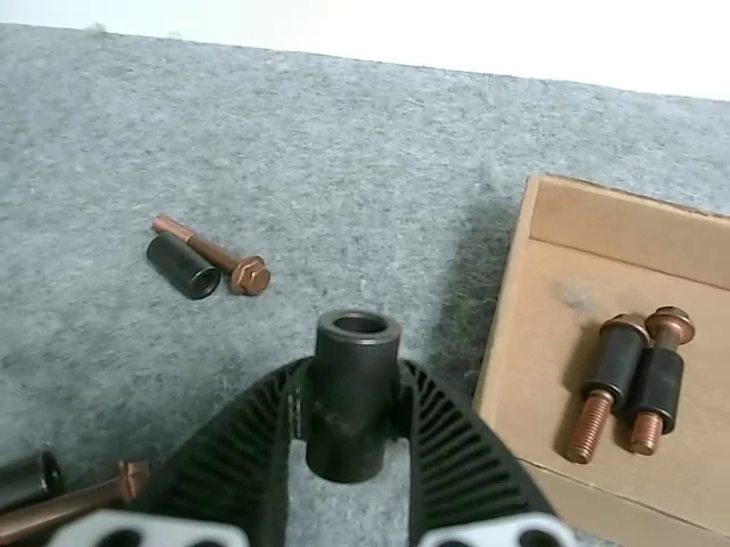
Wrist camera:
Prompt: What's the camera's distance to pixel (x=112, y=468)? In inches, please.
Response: 7.2 inches

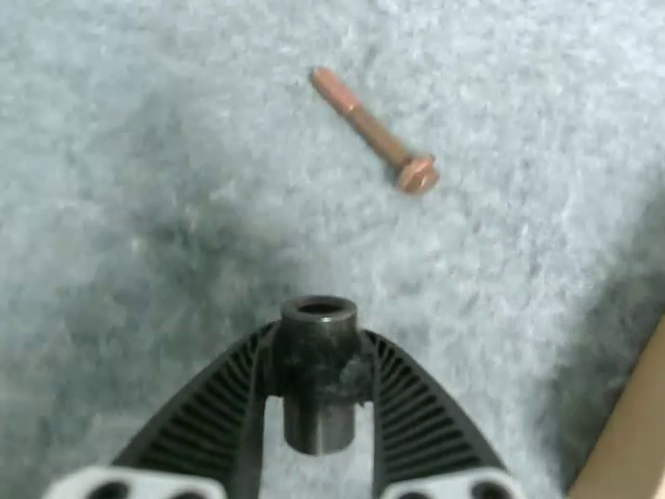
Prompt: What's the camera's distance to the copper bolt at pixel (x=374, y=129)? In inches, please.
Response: 7.8 inches

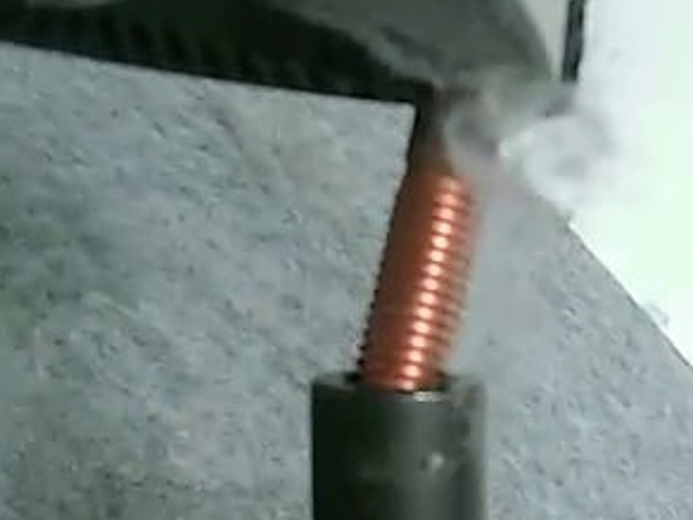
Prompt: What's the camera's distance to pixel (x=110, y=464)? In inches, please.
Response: 8.9 inches

